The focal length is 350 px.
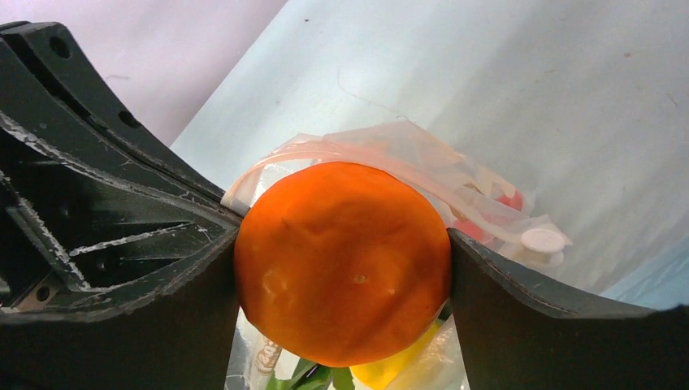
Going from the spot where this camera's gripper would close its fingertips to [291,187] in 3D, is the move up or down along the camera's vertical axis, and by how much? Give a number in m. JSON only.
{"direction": "up", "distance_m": 0.020}

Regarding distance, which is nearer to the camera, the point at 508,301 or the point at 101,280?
the point at 508,301

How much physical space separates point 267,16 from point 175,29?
16.7 cm

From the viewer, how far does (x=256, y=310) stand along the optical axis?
0.375ft

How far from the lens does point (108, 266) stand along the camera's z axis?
5.83 inches

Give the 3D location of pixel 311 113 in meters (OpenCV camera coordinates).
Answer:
(-0.049, -0.113, 0.476)

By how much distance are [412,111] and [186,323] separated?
349 millimetres

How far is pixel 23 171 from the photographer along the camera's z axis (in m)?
0.119

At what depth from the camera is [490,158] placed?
0.328m

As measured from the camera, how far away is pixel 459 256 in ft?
0.407

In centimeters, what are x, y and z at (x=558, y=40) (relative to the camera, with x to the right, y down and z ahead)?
(20.7, -15.3, 33.9)

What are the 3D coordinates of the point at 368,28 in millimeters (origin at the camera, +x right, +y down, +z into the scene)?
(29, -233, 484)

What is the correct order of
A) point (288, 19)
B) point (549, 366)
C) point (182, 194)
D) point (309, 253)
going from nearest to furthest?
point (549, 366) → point (309, 253) → point (182, 194) → point (288, 19)

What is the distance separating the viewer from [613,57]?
12.08 inches

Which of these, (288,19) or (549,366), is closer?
(549,366)

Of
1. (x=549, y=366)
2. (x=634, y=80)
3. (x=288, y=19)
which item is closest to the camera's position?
(x=549, y=366)

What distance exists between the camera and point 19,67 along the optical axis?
0.114 m

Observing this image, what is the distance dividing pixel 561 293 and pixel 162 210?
0.457ft

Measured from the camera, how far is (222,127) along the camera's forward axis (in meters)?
0.572

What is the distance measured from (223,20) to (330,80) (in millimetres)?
286

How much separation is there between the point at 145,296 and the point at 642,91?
37.2 cm

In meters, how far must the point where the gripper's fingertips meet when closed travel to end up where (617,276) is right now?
0.222

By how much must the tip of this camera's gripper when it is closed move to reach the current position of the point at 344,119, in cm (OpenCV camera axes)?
(-0.3, -11.3, 29.0)

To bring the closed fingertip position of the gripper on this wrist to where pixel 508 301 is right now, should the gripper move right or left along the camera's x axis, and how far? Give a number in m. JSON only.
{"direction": "right", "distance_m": 0.041}

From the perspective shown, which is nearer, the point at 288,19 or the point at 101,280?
the point at 101,280

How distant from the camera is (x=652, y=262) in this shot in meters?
0.241

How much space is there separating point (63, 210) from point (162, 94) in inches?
22.55
